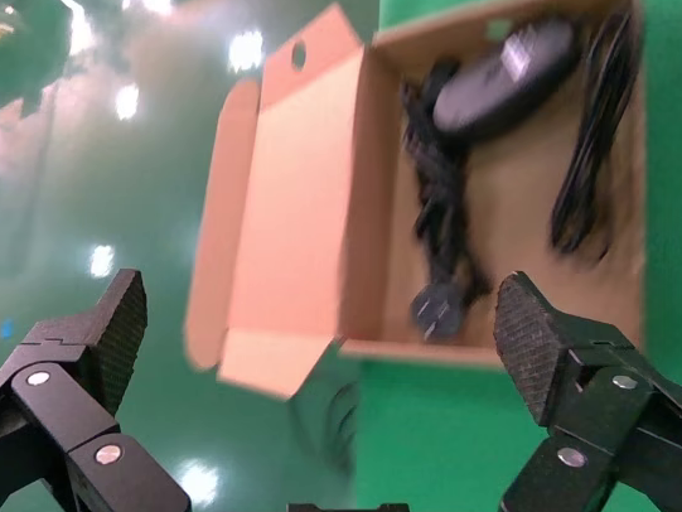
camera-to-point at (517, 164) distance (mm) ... 384
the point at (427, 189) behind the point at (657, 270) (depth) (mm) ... 66
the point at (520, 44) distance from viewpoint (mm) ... 340
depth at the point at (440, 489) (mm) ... 373
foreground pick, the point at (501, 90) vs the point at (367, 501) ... point at (501, 90)
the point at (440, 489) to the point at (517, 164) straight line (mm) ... 225
